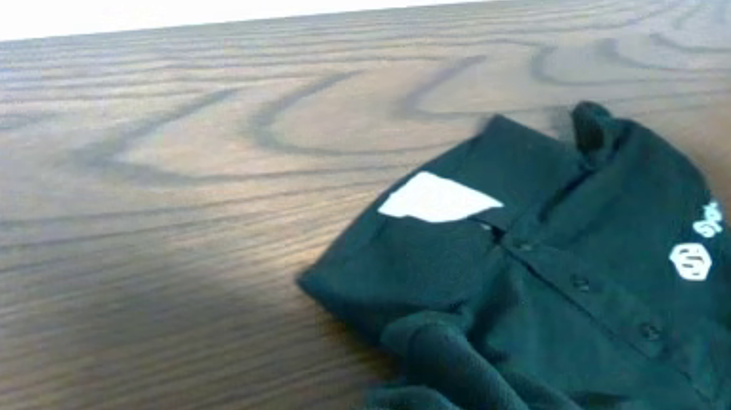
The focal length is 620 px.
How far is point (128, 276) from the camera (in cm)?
31.1
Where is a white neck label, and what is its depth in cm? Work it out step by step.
Position in the image: (441, 198)
Endpoints: (394, 191), (499, 207)
Size in the image = sqrt((499 - 394)^2 + (207 - 191)^2) = 106 px
Real size ≈ 6.7 cm
Distance = focal length * real size / size in the image = 620 * 6.7 / 106 = 39.2 cm
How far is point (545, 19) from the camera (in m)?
0.55
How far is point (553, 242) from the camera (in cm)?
37.4
